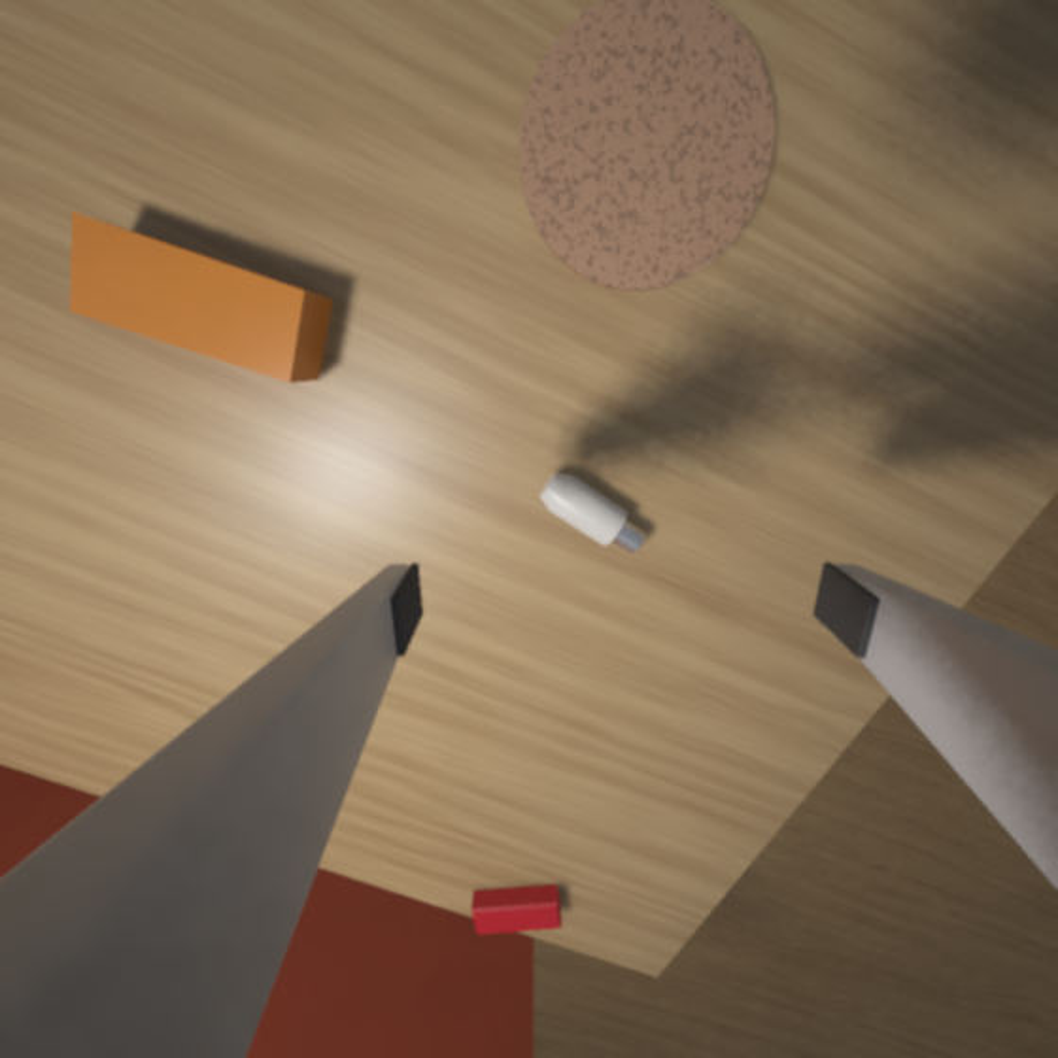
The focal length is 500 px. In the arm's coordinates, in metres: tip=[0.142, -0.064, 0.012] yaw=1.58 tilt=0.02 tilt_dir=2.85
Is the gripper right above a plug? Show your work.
Plug: at (590, 512)
Going straight down, the gripper lands at: (588, 506)
Offset right in the picture ≈ 0.000 m
Offset up in the picture ≈ -0.003 m
Picture right, in the arm's axes = (cos(yaw), sin(yaw)) = (cos(1.58), sin(1.58)) = (-0.009, 1.000)
Picture up, in the arm's axes = (-sin(yaw), cos(yaw)) = (-1.000, -0.009)
Move = offset right × picture right + offset up × picture up = 0.000 × (-0.009, 1.000) + (-0.003) × (-1.000, -0.009) = (0.003, 0.000) m
New position = tip + move = (0.142, -0.064) + (0.003, 0.000) = (0.145, -0.064) m
Distance to move = √(0.003² + 0.000²) = 0.003 m
Lined up (within 0.02 m)? 0.003 < 0.02, so yes
